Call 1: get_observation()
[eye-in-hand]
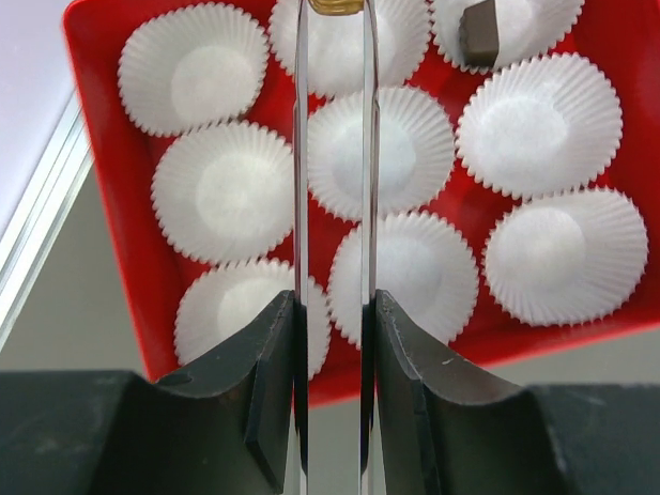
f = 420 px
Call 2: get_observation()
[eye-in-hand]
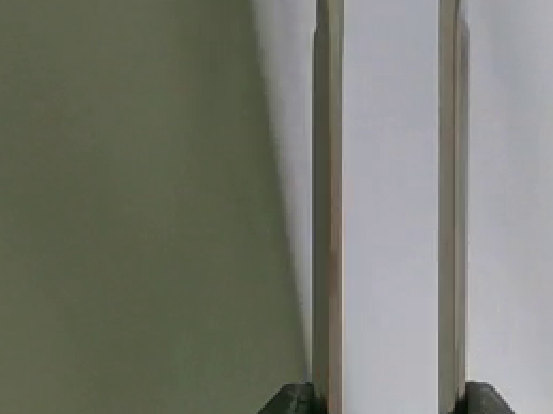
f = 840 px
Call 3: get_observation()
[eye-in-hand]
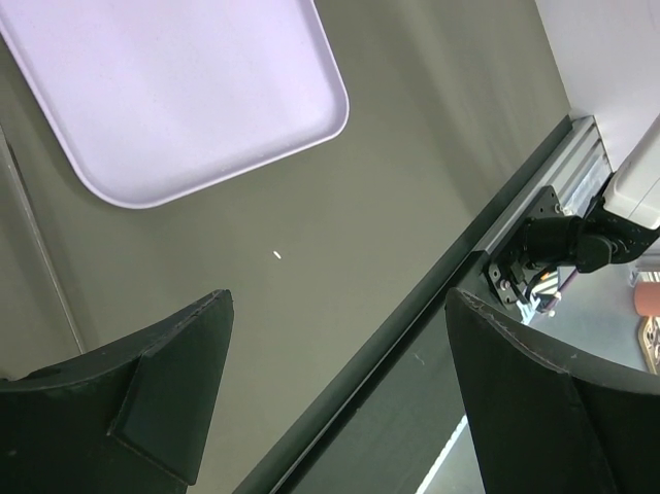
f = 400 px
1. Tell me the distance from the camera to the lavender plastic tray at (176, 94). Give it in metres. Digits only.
0.277
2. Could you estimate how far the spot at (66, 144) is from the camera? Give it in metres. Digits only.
0.233
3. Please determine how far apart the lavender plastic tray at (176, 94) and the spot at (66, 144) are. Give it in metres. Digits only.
0.079
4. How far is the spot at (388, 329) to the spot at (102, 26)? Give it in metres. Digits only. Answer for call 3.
0.329
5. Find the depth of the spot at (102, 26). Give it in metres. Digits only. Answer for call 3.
0.251
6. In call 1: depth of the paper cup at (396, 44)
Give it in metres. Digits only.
0.205
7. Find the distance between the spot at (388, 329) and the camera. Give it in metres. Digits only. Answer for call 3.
0.393
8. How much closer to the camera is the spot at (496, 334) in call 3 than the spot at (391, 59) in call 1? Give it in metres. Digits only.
0.105
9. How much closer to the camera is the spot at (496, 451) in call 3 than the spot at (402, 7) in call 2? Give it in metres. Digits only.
0.152
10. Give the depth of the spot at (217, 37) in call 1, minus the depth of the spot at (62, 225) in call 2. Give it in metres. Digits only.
-0.057
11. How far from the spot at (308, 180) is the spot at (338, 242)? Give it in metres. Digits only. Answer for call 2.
0.021
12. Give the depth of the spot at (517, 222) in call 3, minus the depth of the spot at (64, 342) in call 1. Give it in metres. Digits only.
0.259
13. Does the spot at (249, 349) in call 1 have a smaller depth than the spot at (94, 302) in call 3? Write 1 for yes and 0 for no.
1
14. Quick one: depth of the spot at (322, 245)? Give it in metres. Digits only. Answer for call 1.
0.232
